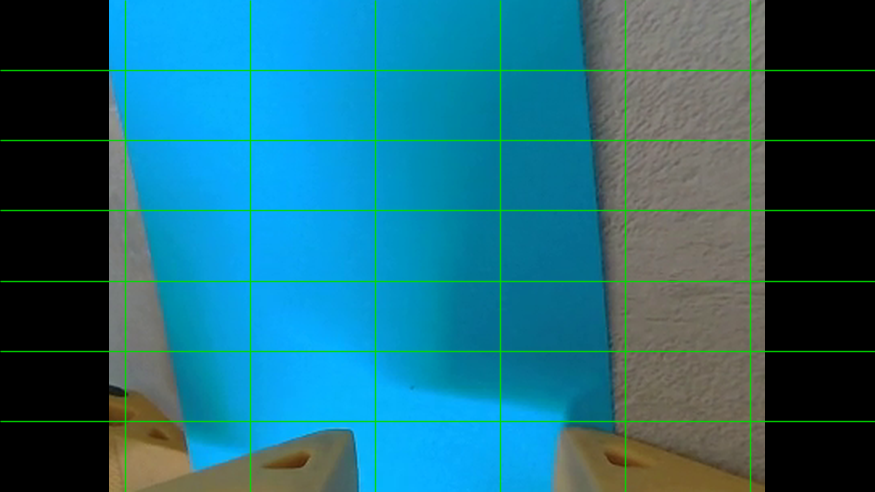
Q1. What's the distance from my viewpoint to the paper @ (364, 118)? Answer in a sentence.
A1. The camera is 9.3 cm from the paper @ (364, 118).

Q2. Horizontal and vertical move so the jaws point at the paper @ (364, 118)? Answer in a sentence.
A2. Move 1.4 cm left and 4.5 cm up.

